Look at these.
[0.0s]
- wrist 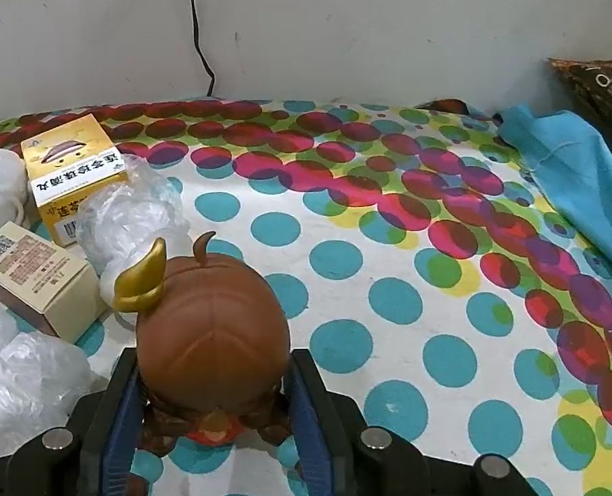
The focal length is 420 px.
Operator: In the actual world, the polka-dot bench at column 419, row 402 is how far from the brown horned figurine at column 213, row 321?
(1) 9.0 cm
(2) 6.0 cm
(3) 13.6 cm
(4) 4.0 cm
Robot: 1
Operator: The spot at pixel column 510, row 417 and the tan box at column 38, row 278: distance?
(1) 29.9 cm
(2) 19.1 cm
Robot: 2
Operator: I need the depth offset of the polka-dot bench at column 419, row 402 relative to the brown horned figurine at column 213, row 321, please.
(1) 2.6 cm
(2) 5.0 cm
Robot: 2
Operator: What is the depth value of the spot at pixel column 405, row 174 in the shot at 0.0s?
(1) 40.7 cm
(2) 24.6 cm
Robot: 2
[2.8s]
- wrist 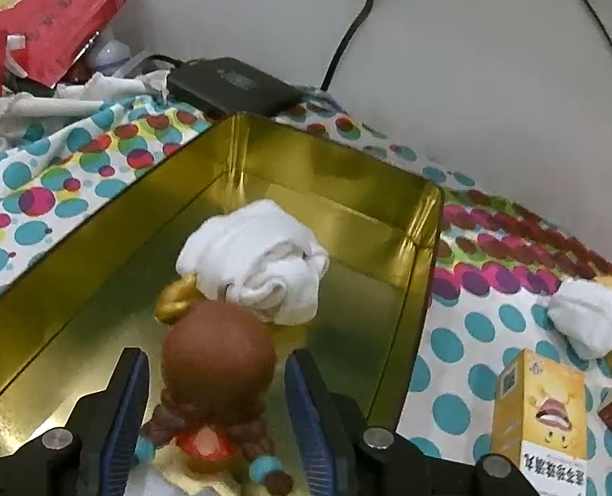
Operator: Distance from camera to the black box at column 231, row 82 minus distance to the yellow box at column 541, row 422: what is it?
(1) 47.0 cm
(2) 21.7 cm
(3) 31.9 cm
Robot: 2
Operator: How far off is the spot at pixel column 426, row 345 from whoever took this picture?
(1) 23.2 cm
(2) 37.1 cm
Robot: 1
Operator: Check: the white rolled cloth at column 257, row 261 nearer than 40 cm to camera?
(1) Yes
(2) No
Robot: 1
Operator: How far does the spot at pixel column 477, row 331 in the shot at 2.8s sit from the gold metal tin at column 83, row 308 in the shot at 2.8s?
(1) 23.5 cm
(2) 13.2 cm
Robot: 1
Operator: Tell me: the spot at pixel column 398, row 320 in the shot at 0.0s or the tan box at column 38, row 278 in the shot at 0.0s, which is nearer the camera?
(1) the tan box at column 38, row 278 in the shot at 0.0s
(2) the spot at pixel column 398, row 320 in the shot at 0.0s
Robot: 1
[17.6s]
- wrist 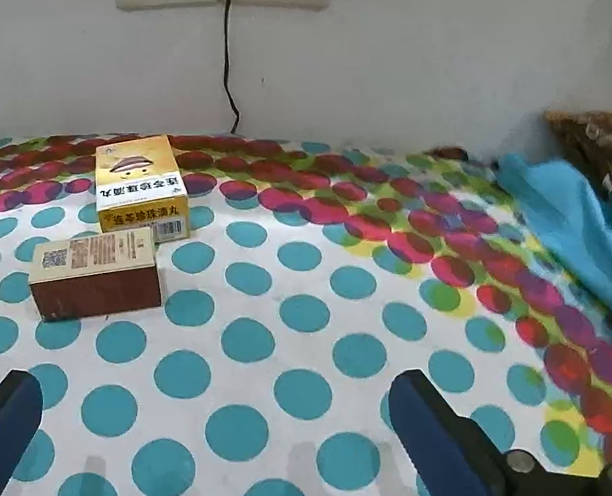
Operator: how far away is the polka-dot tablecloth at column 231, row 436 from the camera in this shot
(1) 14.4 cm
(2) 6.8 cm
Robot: 1
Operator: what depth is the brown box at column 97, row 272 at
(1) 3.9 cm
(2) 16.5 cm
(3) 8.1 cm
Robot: 2
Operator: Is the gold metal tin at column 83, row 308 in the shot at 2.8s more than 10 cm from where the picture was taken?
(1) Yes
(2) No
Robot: 1
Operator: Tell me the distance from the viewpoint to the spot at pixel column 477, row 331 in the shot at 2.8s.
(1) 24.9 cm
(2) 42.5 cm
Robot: 1
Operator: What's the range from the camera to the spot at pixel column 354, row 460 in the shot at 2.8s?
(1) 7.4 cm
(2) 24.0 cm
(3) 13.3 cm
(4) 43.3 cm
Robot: 1
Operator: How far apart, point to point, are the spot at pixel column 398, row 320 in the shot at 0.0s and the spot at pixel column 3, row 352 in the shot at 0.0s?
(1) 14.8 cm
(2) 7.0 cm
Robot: 1
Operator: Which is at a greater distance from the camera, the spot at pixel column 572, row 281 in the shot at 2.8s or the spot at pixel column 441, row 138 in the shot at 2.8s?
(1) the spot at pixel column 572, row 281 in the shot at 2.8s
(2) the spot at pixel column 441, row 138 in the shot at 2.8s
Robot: 2
